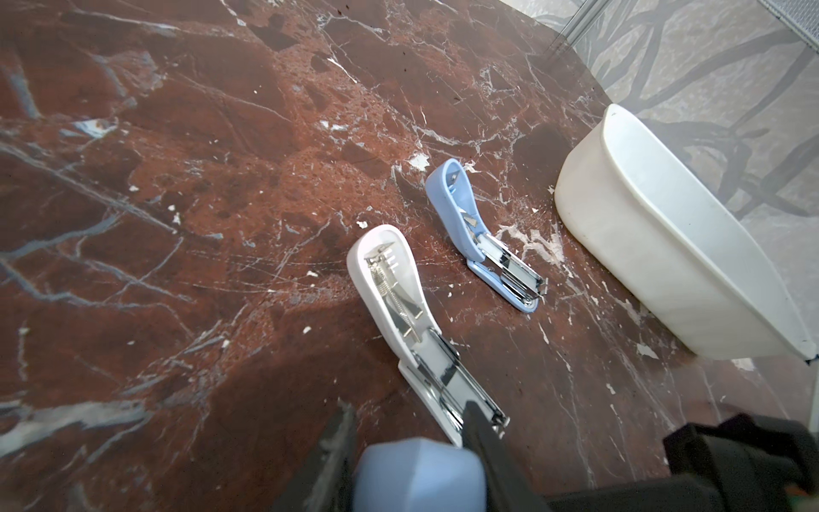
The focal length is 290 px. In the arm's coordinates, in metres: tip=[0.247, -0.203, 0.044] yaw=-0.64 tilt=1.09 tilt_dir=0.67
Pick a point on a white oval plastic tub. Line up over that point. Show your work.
White oval plastic tub: pixel (638, 208)
Where the gripper would land: (365, 427)
Error right in the image: about 0.183 m
Error up in the image: about 0.134 m
Image right, in the arm's axes = (cos(yaw), sin(yaw)) = (cos(-0.64), sin(-0.64)) = (0.802, -0.597)
Image up, in the arm's axes = (-sin(yaw), cos(yaw)) = (0.597, 0.802)
Move = error right * image right + error up * image up = 0.183 * (0.802, -0.597) + 0.134 * (0.597, 0.802) = (0.227, -0.002) m
Target = tip + move = (0.247, -0.203) + (0.227, -0.002) = (0.474, -0.205) m
Length of the move = sqrt(0.227^2 + (-0.002)^2) = 0.227 m
Lined up before the move (within 0.02 m)? 0.227 >= 0.02, so no
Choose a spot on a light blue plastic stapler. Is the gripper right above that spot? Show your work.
Light blue plastic stapler: pixel (518, 283)
Where the gripper would land: (365, 427)
Error right in the image: about 0.093 m
Error up in the image: about 0.076 m
Image right, in the arm's axes = (cos(yaw), sin(yaw)) = (cos(-0.64), sin(-0.64)) = (0.802, -0.597)
Image up, in the arm's axes = (-sin(yaw), cos(yaw)) = (0.597, 0.802)
Move = error right * image right + error up * image up = 0.093 * (0.802, -0.597) + 0.076 * (0.597, 0.802) = (0.120, 0.005) m
Target = tip + move = (0.247, -0.203) + (0.120, 0.005) = (0.367, -0.198) m
Length of the move = sqrt(0.120^2 + 0.005^2) = 0.120 m
Lined up (within 0.02 m)? 0.120 >= 0.02, so no
